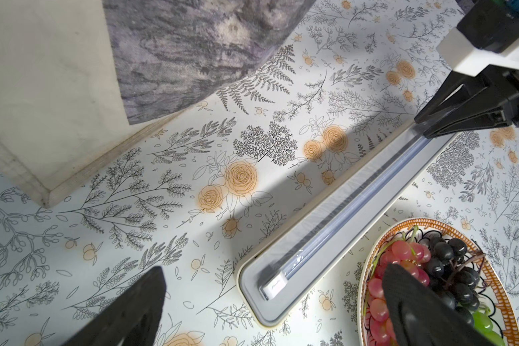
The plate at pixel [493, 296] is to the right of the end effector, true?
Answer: yes
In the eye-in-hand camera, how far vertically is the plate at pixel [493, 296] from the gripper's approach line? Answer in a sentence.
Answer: Seen from the wrist camera, the plate at pixel [493, 296] sits off the gripper axis vertically, at 7.3 inches down.
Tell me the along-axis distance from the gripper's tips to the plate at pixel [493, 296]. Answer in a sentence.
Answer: The forward distance from the fingertips along the tool axis to the plate at pixel [493, 296] is 4.1 inches.
